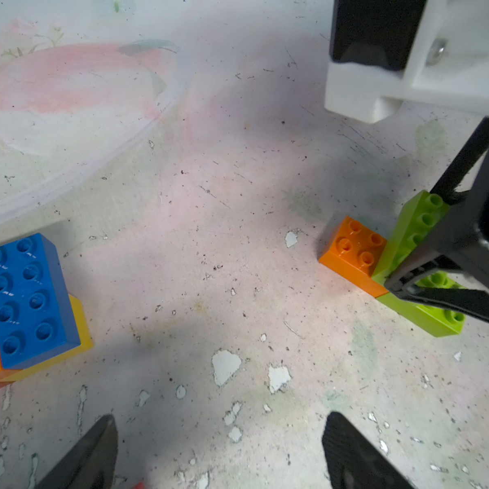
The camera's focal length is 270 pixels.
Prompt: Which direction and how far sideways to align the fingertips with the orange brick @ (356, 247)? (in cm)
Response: right 9.2 cm

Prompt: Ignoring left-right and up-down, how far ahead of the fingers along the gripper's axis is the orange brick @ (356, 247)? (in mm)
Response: 109 mm

